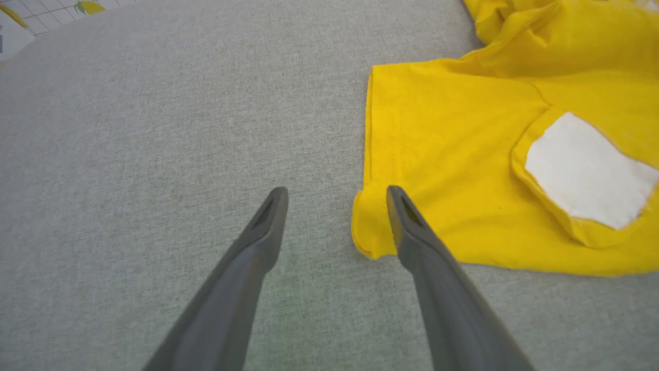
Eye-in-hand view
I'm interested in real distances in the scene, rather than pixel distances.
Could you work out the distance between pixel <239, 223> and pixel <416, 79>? Roughly 142 millimetres.
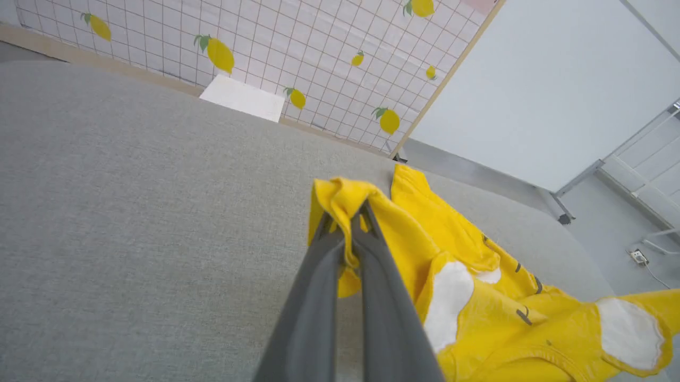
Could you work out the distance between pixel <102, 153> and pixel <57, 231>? Roughly 89 millimetres.
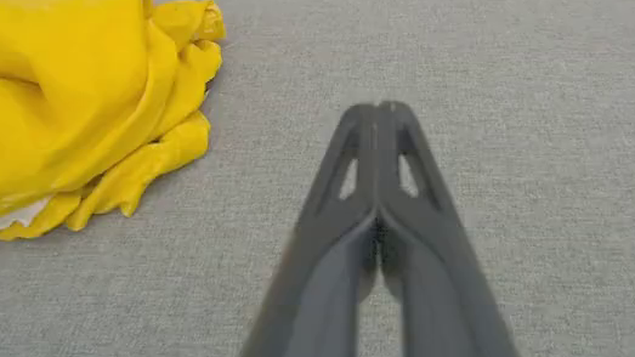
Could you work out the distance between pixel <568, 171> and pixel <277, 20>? Roughly 230 millimetres.
